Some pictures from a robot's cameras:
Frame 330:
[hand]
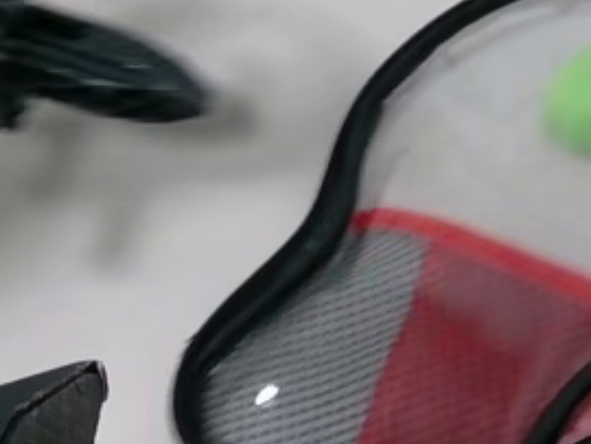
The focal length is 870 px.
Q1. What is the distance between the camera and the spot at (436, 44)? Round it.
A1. The spot at (436, 44) sits about 39 centimeters away.

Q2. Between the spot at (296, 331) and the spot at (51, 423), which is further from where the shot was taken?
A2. The spot at (296, 331) lies farther out.

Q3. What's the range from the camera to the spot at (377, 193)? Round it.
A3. Close to 34 centimeters.

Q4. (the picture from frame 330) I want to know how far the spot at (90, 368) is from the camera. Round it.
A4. Roughly 10 centimeters from the viewpoint.

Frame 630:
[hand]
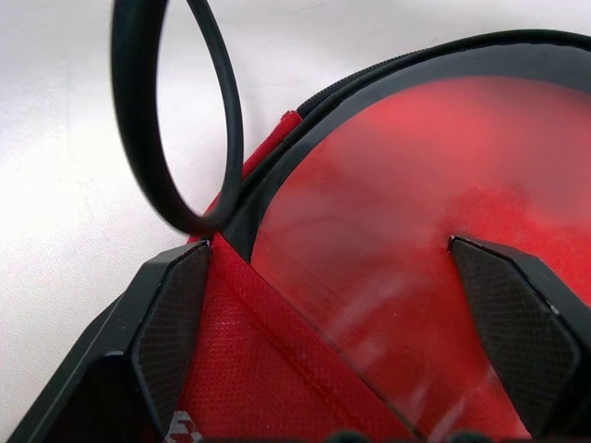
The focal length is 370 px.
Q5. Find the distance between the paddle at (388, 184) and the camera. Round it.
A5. That's 11 centimeters.

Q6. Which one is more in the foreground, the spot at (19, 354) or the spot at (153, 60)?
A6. I'd say the spot at (153, 60).

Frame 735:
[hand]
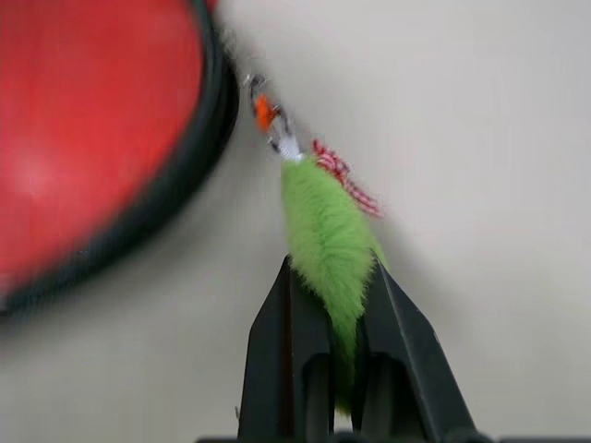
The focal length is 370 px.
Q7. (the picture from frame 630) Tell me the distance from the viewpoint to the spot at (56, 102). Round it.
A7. I'd say 15 centimeters.

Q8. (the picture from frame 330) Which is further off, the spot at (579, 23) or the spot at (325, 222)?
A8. My answer is the spot at (579, 23).

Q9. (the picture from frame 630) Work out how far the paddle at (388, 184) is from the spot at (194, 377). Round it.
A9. Somewhere around 8 centimeters.

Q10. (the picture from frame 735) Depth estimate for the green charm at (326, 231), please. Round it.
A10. Close to 7 centimeters.

